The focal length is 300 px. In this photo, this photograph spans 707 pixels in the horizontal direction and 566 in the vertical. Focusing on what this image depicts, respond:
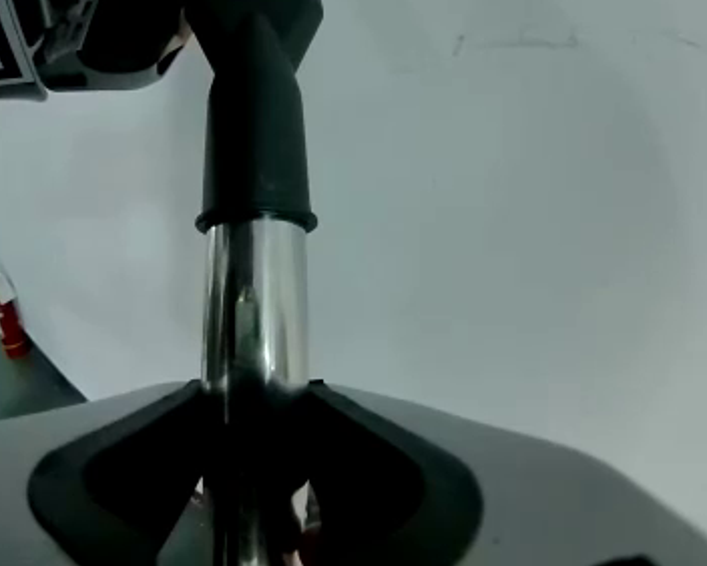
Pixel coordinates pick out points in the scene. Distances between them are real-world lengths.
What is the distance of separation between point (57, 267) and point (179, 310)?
0.472m

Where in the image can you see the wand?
(254, 312)

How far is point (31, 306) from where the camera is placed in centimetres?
69.1

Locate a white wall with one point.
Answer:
[581,111]

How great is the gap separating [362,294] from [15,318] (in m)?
1.598

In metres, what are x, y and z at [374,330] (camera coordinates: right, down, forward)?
(0.020, 0.045, 0.299)

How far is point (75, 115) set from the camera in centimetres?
31.1

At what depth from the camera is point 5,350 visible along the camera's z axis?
87.9cm

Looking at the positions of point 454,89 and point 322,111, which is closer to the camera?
point 454,89

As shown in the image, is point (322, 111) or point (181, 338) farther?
point (181, 338)

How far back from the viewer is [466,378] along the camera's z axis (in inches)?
11.39

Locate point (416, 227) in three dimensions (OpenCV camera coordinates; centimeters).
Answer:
(5.2, -4.3, 25.0)

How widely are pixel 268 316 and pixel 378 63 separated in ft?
0.710

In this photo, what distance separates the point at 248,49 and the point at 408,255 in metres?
0.203

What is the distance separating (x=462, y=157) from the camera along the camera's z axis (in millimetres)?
220

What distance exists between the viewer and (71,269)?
1.553 ft

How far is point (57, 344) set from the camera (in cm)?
69.7

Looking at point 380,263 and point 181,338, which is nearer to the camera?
point 380,263

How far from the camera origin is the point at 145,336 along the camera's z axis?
44.1cm
